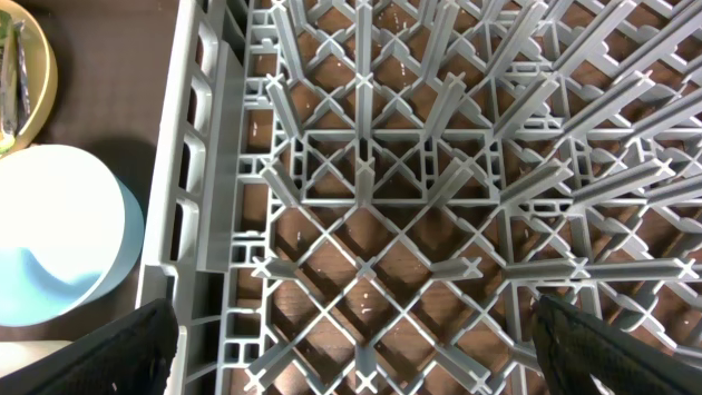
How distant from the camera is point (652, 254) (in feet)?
0.876

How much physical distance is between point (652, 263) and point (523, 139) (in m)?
0.123

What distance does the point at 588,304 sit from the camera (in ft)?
0.822

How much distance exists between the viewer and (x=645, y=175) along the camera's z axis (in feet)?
0.657

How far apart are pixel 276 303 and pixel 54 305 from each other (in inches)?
6.06

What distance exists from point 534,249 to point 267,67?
253mm

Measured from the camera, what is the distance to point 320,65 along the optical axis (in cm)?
30.7

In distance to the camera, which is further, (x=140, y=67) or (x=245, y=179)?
(x=140, y=67)

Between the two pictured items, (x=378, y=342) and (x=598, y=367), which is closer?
(x=598, y=367)

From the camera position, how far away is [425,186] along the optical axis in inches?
10.60

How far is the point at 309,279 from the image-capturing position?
27.0 centimetres

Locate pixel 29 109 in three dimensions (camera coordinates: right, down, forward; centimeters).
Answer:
(-26.7, -7.3, 29.4)

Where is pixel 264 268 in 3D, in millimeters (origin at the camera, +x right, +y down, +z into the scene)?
(-43, 35, 180)

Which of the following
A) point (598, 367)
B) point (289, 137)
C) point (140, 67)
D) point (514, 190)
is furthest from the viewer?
point (140, 67)

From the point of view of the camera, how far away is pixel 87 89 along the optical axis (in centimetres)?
31.0

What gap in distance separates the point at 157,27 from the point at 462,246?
32.5 cm

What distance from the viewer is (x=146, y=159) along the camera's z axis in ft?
0.961

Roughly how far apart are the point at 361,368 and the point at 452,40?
0.260m

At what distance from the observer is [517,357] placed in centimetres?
23.6

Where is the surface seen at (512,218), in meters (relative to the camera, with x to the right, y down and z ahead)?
(0.120, 0.016, 0.270)

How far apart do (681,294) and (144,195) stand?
16.04 inches

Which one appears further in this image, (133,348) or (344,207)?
(344,207)

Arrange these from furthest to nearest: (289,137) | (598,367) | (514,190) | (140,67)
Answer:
(140,67), (289,137), (514,190), (598,367)
